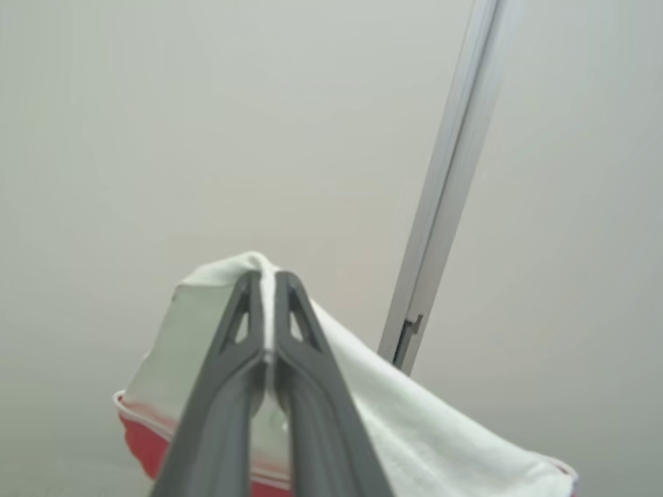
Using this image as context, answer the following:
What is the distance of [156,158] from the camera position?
61.3cm

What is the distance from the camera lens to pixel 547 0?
2.168 ft

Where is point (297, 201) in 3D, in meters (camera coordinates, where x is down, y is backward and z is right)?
(-0.072, -0.659, -0.052)

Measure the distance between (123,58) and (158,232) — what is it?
9.95 inches

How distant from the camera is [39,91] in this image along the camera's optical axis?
0.568 metres

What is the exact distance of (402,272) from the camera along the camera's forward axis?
708 mm

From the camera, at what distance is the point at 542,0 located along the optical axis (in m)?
0.660

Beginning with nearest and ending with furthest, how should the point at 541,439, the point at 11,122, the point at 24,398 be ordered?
the point at 11,122 < the point at 24,398 < the point at 541,439

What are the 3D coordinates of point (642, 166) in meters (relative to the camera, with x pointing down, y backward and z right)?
(-0.128, -0.725, 0.485)

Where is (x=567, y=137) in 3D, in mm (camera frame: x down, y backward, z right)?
(-169, -701, 358)

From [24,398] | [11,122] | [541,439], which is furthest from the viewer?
[541,439]

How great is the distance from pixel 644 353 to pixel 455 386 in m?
0.333

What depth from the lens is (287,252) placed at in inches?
26.39

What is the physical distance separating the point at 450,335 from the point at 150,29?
660 millimetres

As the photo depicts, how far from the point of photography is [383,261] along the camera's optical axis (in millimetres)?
699

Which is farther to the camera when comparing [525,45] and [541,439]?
[541,439]

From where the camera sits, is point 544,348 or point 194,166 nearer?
point 194,166

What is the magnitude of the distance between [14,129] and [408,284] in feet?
2.103

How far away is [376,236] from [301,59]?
286mm

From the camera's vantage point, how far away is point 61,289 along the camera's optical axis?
624mm

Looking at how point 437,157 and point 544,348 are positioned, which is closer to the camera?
point 437,157

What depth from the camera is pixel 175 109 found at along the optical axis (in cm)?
60.7

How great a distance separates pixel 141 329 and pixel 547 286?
2.170ft
